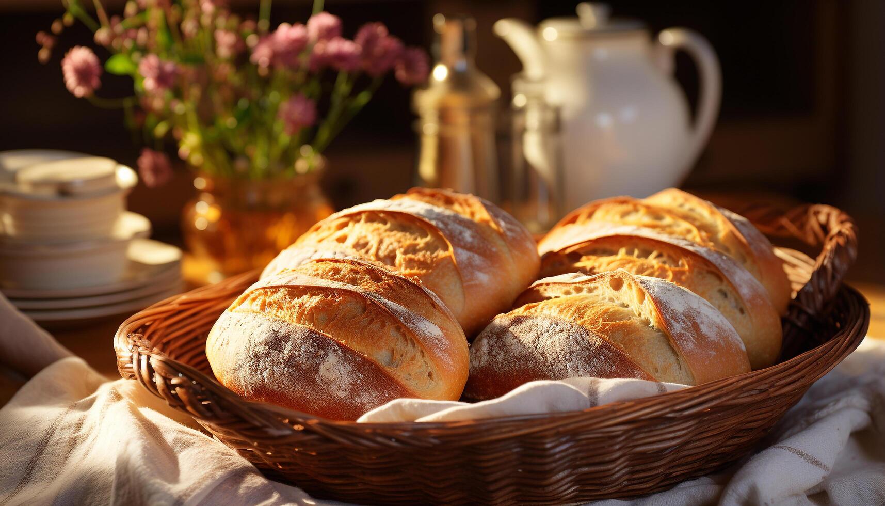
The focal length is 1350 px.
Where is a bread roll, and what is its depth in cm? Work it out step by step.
Position in the image: (605, 334)
Edge pixels: (472, 345), (733, 329)
Size in pixels = sqrt((733 - 472)**2 + (345 - 329)**2) = 261 px
Physical size ~ 16.2 cm
Distance from the camera = focal length * physical size / size in pixels = 1350 * 16.2 / 261 = 83.8 cm
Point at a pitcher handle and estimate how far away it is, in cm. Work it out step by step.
Position in the image: (705, 76)
Edge pixels: (684, 28), (696, 159)
Size in pixels = sqrt((696 - 684)**2 + (159 - 28)**2) = 132 px
Physical size ~ 12.2 cm
Distance from the camera = focal length * physical size / size in pixels = 1350 * 12.2 / 132 = 124.8 cm
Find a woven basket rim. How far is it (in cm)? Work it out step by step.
Position in the image: (513, 417)
Edge pixels: (115, 343), (864, 332)
Size in pixels = sqrt((864 - 115)**2 + (343 - 332)**2) = 749 px
Physical size ~ 43.2 cm
Distance from the camera = focal length * physical size / size in pixels = 1350 * 43.2 / 749 = 77.9 cm
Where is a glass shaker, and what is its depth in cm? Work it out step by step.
Position in the image: (456, 115)
Edge pixels: (451, 18), (462, 191)
Size in pixels = sqrt((462 - 451)**2 + (191 - 18)**2) = 173 px
Physical size ~ 15.4 cm
Distance from the camera = focal length * physical size / size in pixels = 1350 * 15.4 / 173 = 120.2 cm
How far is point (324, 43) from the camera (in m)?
1.113
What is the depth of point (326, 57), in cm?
110.4
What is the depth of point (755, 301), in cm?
89.8
